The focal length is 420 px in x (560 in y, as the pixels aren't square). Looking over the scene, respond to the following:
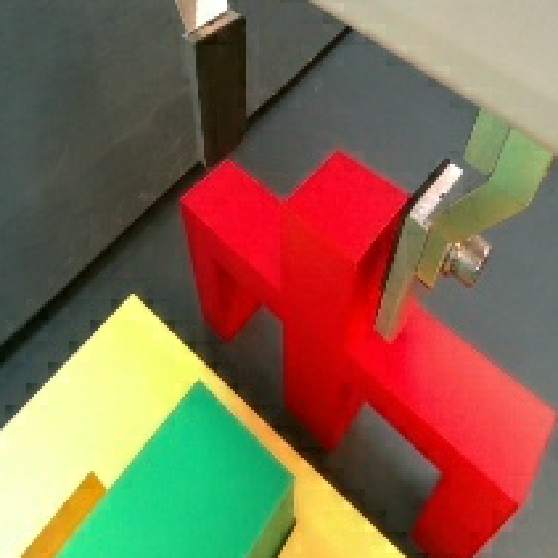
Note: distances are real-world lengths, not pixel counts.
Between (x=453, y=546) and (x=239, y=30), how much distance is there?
15.6 cm

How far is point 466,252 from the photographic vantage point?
0.350 feet

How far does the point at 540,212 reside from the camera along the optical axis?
279 mm

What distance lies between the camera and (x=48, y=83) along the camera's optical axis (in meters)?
0.242

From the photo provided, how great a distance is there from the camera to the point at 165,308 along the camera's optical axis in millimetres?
242

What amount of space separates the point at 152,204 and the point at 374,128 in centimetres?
17.6

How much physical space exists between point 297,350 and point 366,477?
6.0cm

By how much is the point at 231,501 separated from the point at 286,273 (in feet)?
0.217

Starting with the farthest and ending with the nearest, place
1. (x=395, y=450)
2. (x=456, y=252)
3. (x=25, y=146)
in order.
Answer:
(x=25, y=146) > (x=395, y=450) > (x=456, y=252)

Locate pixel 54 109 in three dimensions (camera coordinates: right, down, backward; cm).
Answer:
(-13.2, -7.5, -24.3)

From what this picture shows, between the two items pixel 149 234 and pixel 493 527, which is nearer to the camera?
pixel 493 527

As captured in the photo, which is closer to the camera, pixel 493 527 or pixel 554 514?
pixel 493 527

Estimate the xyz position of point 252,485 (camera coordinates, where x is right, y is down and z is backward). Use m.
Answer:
(-0.007, 0.041, -0.107)

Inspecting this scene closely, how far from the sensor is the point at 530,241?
26.6 cm

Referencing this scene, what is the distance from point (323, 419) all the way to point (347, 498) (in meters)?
0.030

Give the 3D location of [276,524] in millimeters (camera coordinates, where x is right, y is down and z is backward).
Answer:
(-1, 50, -110)

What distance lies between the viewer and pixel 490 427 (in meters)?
0.129

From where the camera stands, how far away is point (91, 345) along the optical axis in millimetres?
162

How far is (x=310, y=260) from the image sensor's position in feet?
0.451

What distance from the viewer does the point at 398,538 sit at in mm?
176

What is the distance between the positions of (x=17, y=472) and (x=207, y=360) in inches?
4.00

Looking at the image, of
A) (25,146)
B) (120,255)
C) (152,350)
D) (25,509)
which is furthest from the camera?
(120,255)

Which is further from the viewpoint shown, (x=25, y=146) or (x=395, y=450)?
(x=25, y=146)
